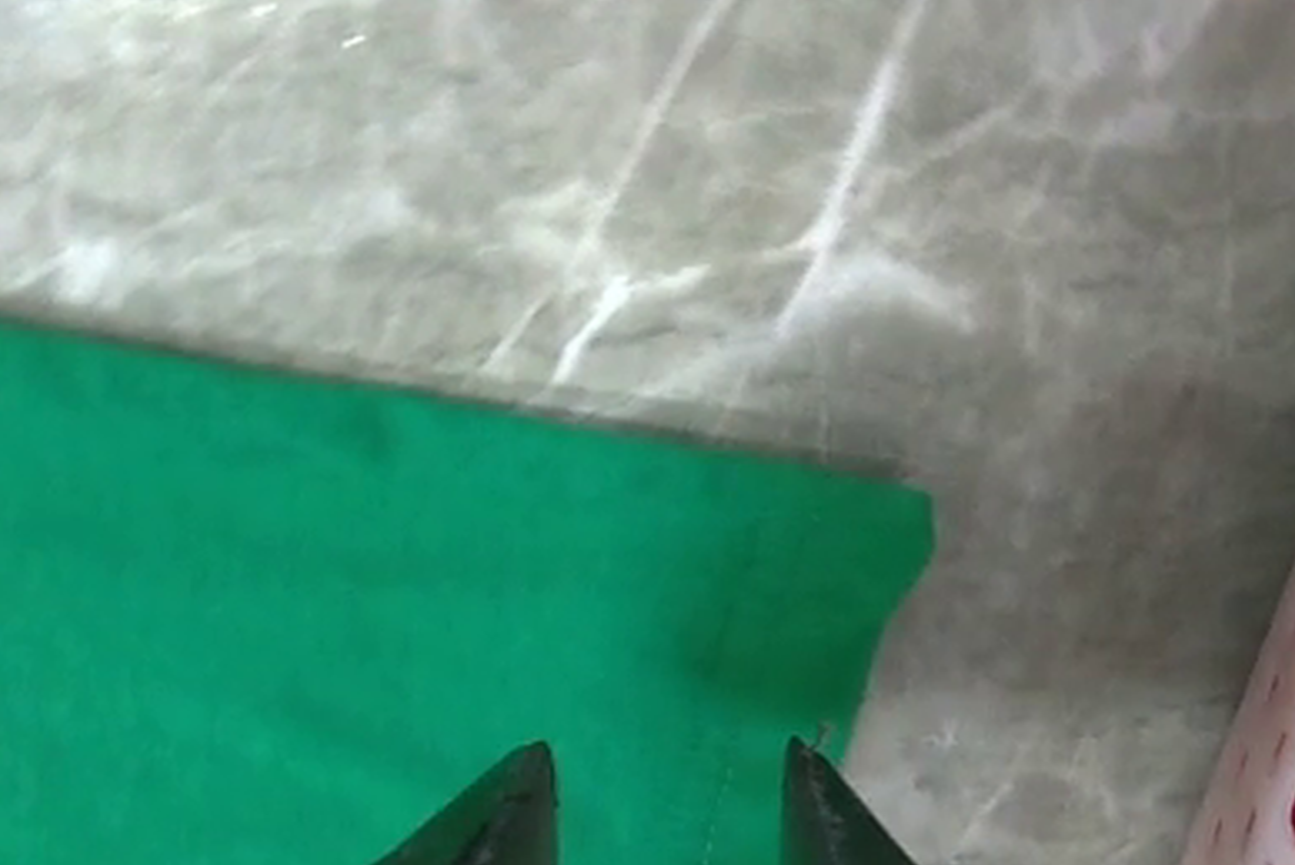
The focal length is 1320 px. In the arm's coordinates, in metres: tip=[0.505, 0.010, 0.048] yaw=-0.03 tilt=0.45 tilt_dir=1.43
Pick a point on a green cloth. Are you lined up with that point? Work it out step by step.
Green cloth: at (41, 656)
Spot straight below the gripper: (661, 660)
Offset right in the picture ~ -0.082 m
Offset up in the picture ~ 0.003 m
Picture right, in the arm's axes = (cos(yaw), sin(yaw)) = (cos(-0.03), sin(-0.03)) = (1.000, -0.030)
Picture up, in the arm's axes = (-sin(yaw), cos(yaw)) = (0.030, 1.000)
Move = offset right * picture right + offset up * picture up = -0.082 * (1.000, -0.030) + 0.003 * (0.030, 1.000) = (-0.082, 0.005) m
New position = tip + move = (0.505, 0.010) + (-0.082, 0.005) = (0.423, 0.015) m
Distance to move = sqrt((-0.082)**2 + 0.005**2) = 0.082 m
Lined up (within 0.02 m)? 0.082 >= 0.02, so no
